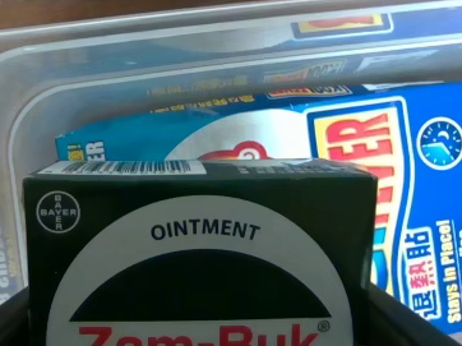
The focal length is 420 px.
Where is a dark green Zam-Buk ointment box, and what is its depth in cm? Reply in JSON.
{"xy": [199, 267], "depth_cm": 7.2}
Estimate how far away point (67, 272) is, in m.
0.071
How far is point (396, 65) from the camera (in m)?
0.187
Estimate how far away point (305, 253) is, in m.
0.072
